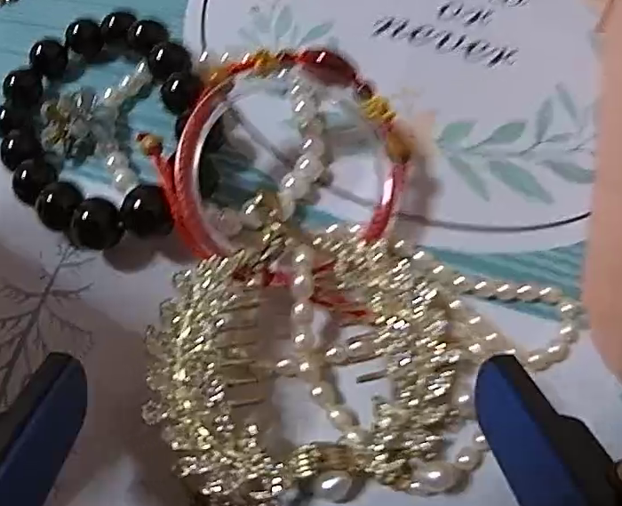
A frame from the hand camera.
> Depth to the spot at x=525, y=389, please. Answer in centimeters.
About 10.2cm.
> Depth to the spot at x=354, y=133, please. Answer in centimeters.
About 16.6cm.
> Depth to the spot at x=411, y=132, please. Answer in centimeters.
About 16.6cm.
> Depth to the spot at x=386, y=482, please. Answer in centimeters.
About 12.3cm.
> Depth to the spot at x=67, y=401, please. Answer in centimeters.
About 10.1cm.
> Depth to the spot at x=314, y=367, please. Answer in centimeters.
About 13.5cm.
